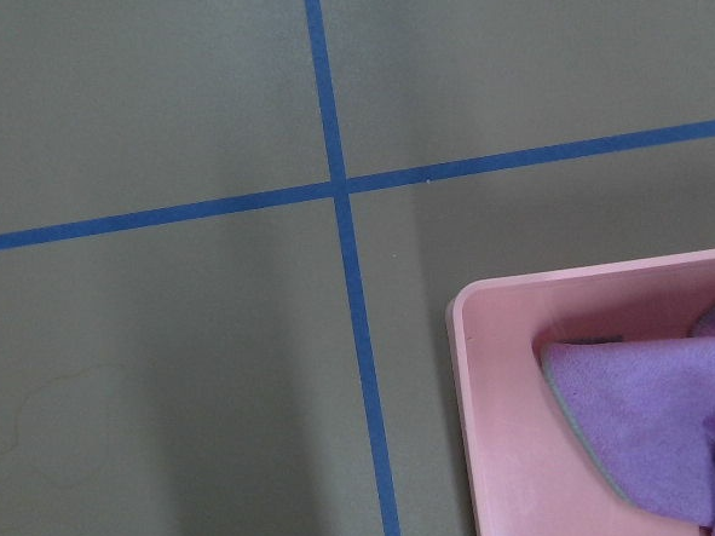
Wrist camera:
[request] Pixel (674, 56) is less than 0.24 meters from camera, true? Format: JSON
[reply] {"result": false}
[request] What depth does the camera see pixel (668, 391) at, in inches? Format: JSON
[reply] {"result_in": 12.6}
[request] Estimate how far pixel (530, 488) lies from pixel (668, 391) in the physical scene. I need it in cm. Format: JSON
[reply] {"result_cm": 10.1}
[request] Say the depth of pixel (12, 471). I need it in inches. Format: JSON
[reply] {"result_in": 14.1}
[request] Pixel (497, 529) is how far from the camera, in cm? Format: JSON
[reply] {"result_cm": 34.8}
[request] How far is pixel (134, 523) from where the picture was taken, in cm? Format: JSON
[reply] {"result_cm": 35.5}
